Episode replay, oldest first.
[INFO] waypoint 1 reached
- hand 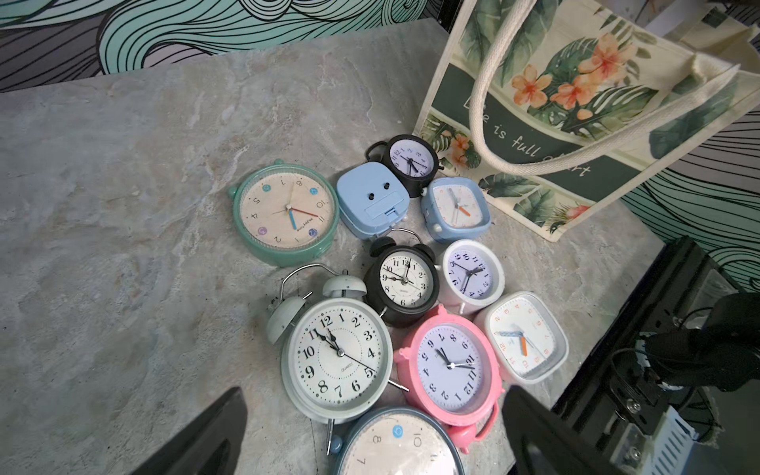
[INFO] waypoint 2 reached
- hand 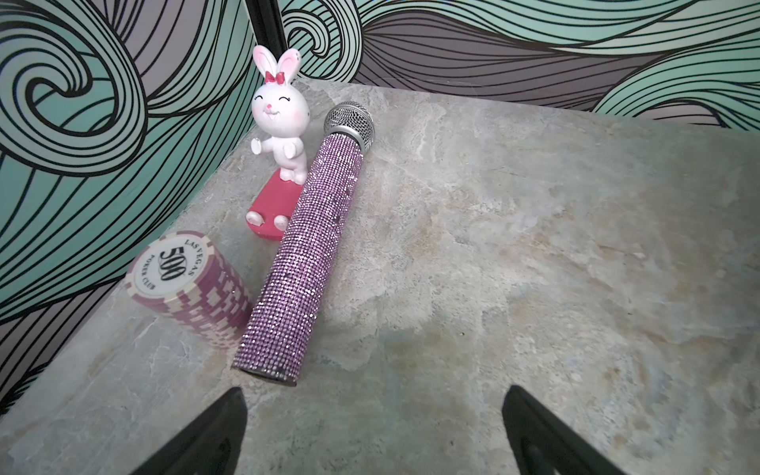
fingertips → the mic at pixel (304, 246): 0.108 m
